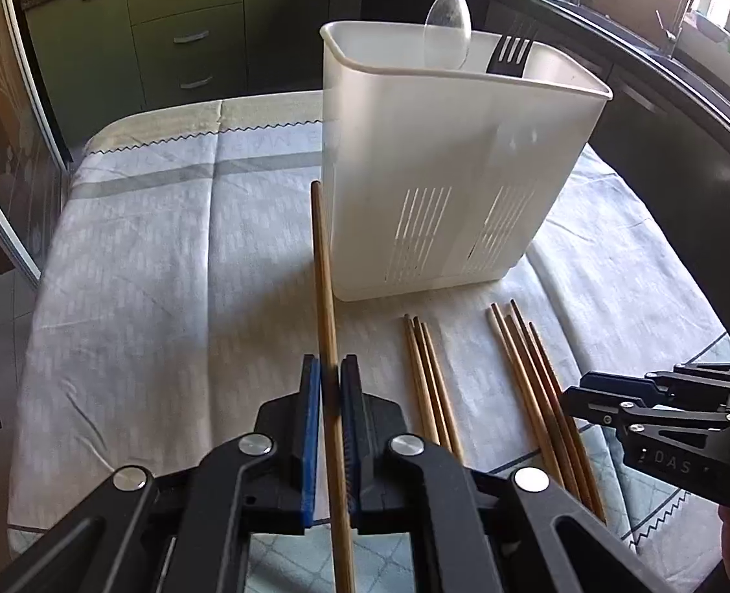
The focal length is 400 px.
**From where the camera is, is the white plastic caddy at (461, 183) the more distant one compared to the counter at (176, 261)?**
No

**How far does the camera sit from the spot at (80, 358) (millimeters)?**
About 206mm

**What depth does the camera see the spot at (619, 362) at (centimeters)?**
About 25.3cm

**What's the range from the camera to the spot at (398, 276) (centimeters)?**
About 24.3cm

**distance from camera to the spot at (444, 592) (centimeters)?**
About 4.7cm

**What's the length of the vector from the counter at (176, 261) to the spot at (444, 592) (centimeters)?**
About 26.5cm

